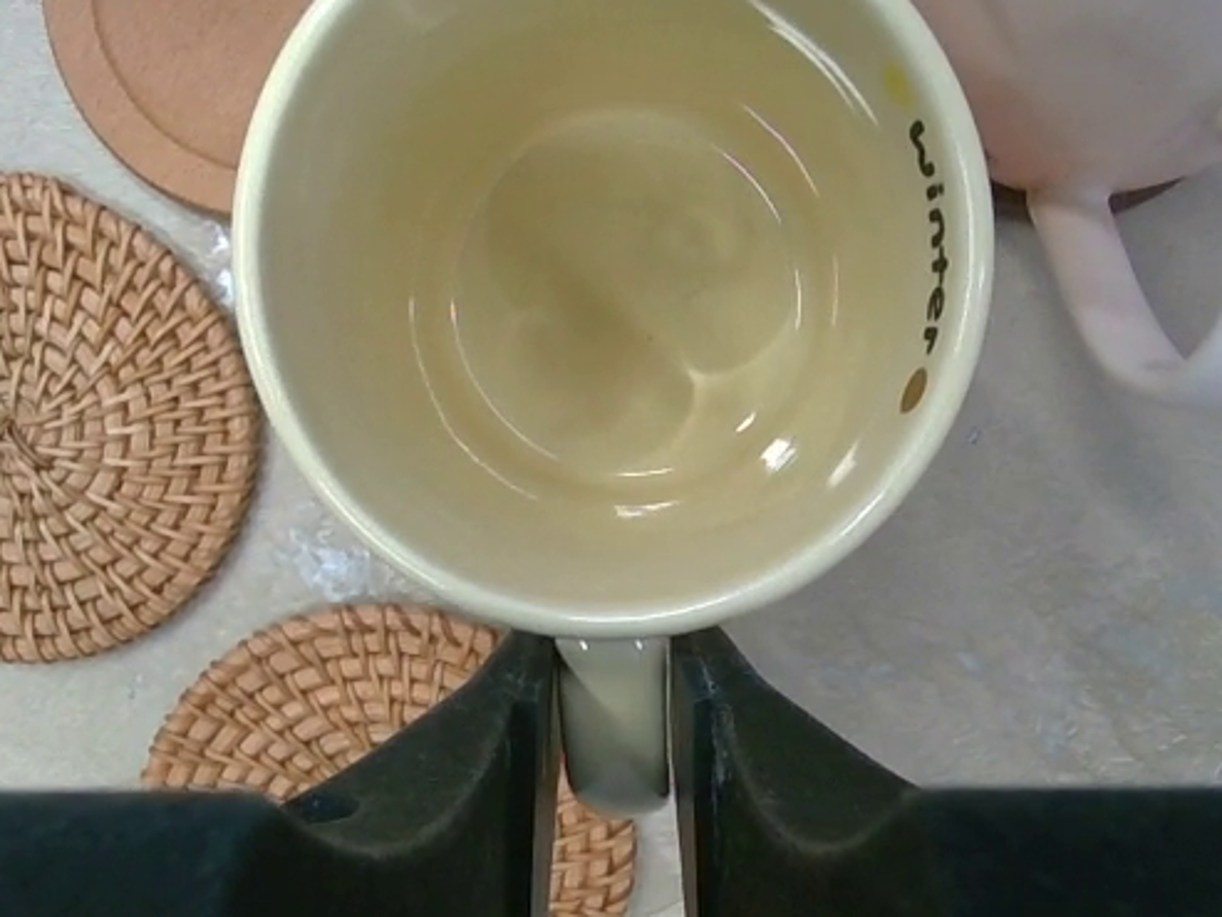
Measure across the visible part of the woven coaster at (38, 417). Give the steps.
True size ≈ 9.9 cm
Edges: (37, 177), (37, 660)
Apparent size = 660 - 177 = 483 px
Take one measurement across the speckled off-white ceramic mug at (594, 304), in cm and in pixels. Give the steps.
True size ≈ 8.0 cm
Edges: (346, 520), (921, 21)
Apparent size = √((921 - 346)² + (520 - 21)²) = 761 px
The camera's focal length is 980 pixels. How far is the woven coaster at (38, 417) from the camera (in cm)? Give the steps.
Distance = focal length · true size / apparent size = 980 · 9.9 / 483 = 20.1 cm
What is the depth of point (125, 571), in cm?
20.2
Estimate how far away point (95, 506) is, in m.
0.20
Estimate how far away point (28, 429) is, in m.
0.20
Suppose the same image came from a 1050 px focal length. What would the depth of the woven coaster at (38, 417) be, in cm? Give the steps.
Distance = focal length · true size / apparent size = 1050 · 9.9 / 483 = 21.5 cm
